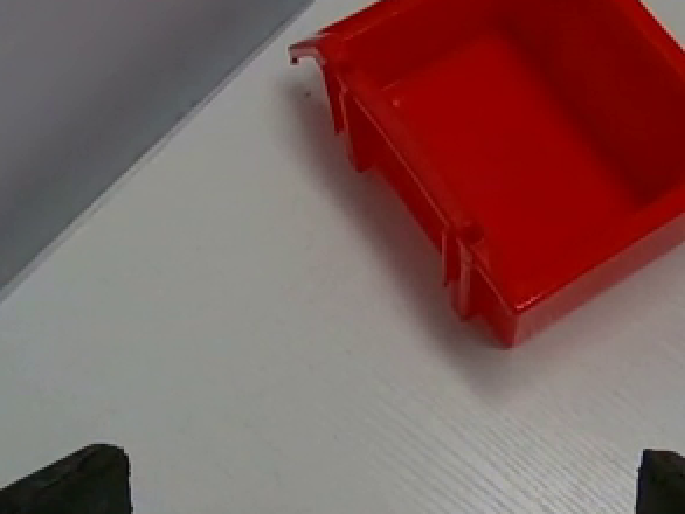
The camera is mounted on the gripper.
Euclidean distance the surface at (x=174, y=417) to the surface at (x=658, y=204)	0.220 meters.
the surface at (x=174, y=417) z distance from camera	0.402 meters.
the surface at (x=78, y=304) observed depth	0.429 meters.
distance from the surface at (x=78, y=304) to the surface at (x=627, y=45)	0.266 meters.
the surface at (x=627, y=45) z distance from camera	0.380 meters.
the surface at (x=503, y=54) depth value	0.459 meters.
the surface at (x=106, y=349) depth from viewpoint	0.419 meters.
